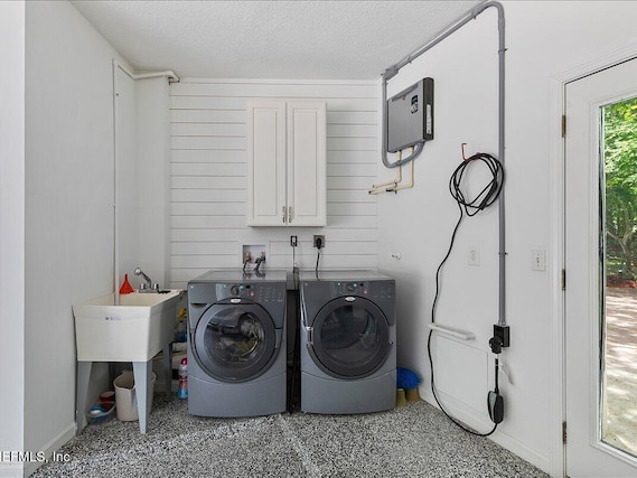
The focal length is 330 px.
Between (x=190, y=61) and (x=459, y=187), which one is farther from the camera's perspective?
(x=190, y=61)

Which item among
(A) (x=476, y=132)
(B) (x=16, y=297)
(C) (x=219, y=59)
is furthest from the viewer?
(C) (x=219, y=59)

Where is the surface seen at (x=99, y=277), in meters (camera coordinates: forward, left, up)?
(2.25, 1.53, -0.27)

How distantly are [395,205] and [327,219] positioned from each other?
627 mm

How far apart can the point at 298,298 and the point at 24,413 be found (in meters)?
1.62

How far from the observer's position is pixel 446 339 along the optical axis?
2.34 metres

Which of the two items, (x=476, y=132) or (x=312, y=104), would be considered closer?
(x=476, y=132)

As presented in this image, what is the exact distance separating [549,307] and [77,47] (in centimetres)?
310

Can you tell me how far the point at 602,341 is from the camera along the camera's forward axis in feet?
5.18

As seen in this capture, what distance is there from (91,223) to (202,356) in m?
1.16

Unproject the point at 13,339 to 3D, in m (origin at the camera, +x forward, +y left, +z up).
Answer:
(1.62, 1.54, -0.51)

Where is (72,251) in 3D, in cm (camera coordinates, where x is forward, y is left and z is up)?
(197, 151, -8)

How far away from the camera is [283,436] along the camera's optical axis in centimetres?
205

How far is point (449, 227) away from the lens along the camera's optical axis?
2313 millimetres

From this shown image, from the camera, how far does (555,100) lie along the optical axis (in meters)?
1.69

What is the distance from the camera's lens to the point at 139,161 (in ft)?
9.13

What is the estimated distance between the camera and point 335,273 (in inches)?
104

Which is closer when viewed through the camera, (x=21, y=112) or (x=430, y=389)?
(x=21, y=112)

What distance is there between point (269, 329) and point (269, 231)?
1063mm

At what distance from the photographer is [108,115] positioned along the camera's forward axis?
2373mm

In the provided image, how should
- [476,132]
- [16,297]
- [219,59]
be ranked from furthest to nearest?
[219,59] > [476,132] > [16,297]

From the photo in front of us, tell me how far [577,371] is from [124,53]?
357cm

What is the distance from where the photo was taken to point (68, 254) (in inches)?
76.5
